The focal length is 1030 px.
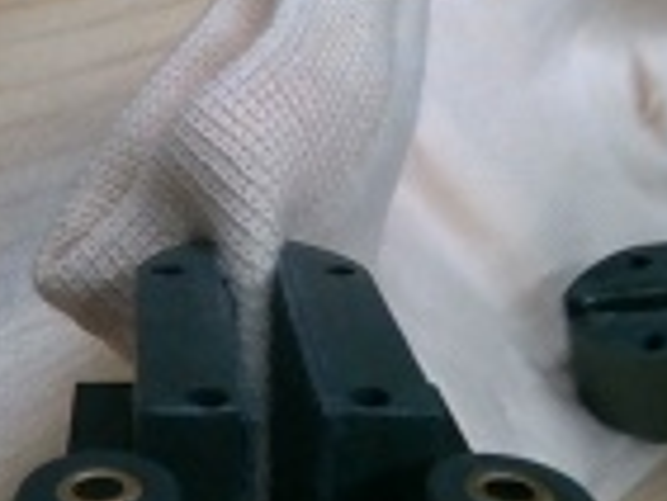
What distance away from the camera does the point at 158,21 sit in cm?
17.9

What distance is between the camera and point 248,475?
80mm

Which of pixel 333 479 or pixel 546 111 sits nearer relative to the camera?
pixel 333 479

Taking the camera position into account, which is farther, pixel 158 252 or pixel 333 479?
pixel 158 252

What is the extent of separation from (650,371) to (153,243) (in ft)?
0.238

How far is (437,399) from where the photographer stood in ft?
0.268

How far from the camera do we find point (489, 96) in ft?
0.618

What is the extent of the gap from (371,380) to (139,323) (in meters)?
0.021

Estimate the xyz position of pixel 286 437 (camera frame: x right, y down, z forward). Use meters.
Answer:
(-0.004, 0.016, 0.091)

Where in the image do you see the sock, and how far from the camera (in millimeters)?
[579, 101], 199 millimeters

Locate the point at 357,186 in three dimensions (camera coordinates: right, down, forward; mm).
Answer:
(2, -8, 131)

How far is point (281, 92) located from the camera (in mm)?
116

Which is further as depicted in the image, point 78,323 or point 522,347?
point 522,347

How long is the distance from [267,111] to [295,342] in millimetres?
34

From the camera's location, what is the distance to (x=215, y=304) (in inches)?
3.72

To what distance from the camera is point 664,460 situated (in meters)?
0.172

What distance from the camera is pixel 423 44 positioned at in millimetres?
151

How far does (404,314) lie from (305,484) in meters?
0.076
